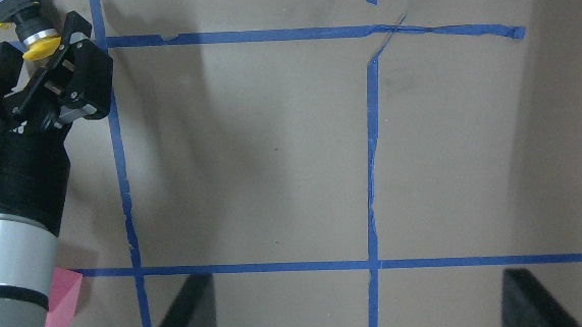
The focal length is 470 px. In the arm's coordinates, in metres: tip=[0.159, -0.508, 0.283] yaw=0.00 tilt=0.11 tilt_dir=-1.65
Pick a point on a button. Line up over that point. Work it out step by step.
Button: pixel (17, 3)
Spot straight below the gripper: (338, 110)
Offset right in the image ~ -0.260 m
Offset up in the image ~ 0.101 m
Image right, in the arm's axes = (cos(yaw), sin(yaw)) = (cos(0.00), sin(0.00)) = (1.000, 0.000)
Image up, in the arm's axes = (-sin(yaw), cos(yaw)) = (0.000, 1.000)
Move = offset right * image right + offset up * image up = -0.260 * (1.000, 0.000) + 0.101 * (0.000, 1.000) = (-0.260, 0.101) m
Goal = tip + move = (0.159, -0.508) + (-0.260, 0.101) = (-0.101, -0.407) m
Distance to move = sqrt((-0.260)**2 + 0.101**2) = 0.279 m
Lined up before moving (within 0.02 m)? 0.279 >= 0.02, so no
